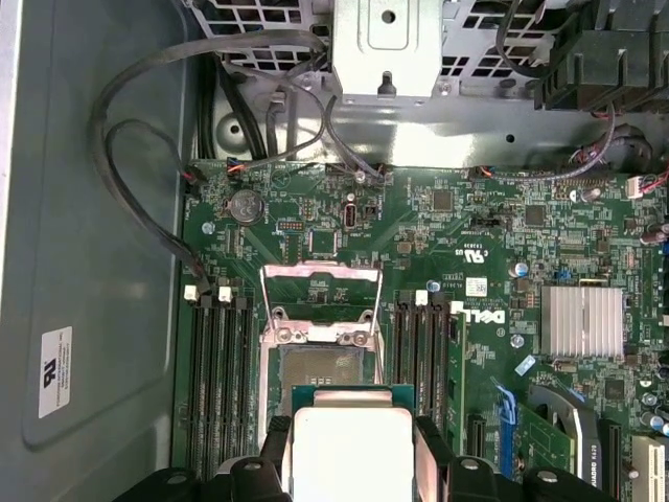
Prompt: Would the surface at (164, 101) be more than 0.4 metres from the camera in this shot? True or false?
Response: false

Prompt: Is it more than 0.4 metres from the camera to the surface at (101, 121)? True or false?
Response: false

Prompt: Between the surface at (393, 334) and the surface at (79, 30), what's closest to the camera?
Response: Looks like the surface at (79, 30).

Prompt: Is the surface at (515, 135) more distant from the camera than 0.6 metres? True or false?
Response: false

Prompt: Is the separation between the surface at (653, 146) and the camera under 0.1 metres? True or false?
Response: false

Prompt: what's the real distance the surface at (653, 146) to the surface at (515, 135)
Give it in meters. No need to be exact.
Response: Around 0.08 metres.

